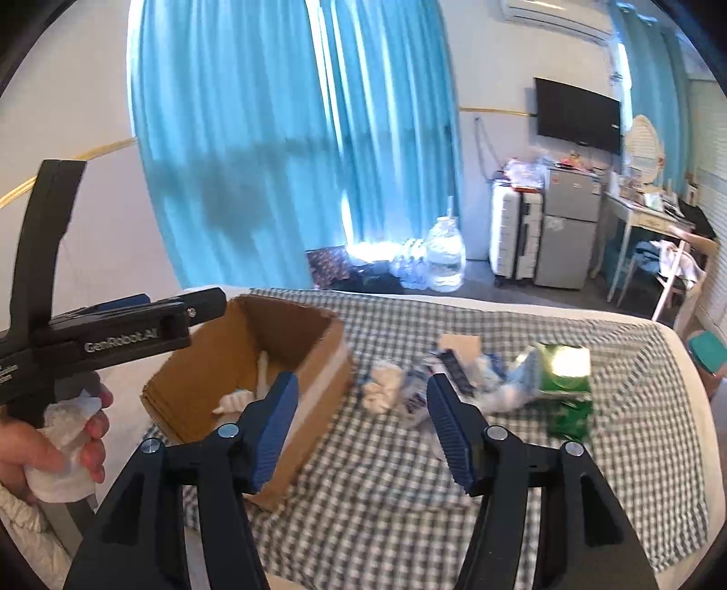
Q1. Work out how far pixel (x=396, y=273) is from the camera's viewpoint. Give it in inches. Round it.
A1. 69 in from the camera.

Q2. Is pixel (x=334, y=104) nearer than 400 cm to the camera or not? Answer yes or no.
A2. Yes

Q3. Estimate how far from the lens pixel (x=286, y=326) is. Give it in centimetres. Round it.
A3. About 45 cm from the camera.

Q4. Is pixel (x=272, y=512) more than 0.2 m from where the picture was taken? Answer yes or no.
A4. Yes

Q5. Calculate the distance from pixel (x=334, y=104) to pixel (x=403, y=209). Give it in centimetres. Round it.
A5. roughly 98 cm

